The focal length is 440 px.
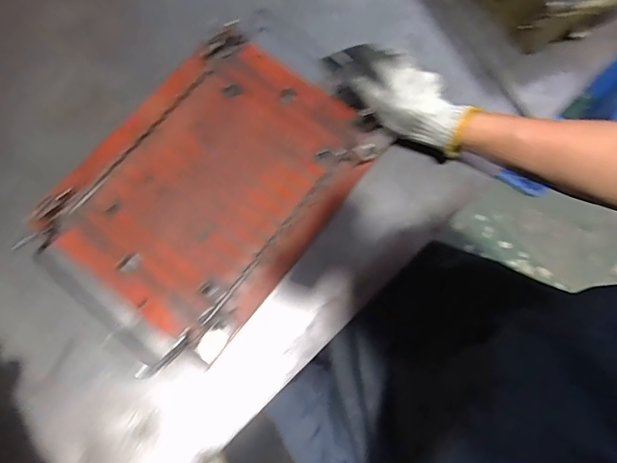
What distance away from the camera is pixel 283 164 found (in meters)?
0.469

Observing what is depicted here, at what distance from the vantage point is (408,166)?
18.69 inches

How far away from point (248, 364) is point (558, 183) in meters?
0.333

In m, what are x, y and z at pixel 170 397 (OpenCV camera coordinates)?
(-0.127, 0.153, 0.403)

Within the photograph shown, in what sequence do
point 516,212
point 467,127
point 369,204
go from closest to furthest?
point 467,127
point 369,204
point 516,212

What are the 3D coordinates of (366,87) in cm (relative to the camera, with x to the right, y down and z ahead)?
(5.9, -14.6, 44.1)

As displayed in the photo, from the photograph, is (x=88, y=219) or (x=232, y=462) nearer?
(x=88, y=219)

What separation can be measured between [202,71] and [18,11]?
307 mm

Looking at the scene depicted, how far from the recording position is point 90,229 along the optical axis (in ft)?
1.430

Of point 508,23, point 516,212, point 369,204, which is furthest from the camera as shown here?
point 516,212

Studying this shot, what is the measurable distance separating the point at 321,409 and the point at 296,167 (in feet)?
0.883

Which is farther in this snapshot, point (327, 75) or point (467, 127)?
point (327, 75)

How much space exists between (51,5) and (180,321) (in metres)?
0.495

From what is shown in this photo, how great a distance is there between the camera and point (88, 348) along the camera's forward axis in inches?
16.58

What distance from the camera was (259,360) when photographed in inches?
16.42

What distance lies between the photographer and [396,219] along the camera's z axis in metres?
0.461

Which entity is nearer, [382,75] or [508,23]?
[382,75]

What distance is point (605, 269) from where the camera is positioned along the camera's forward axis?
1144mm

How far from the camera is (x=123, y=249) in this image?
0.433m

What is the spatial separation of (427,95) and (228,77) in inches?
8.75

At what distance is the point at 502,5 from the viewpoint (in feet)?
1.645

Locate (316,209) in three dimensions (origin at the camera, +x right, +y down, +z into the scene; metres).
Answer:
(0.008, -0.023, 0.453)

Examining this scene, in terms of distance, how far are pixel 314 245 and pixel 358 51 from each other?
0.206m
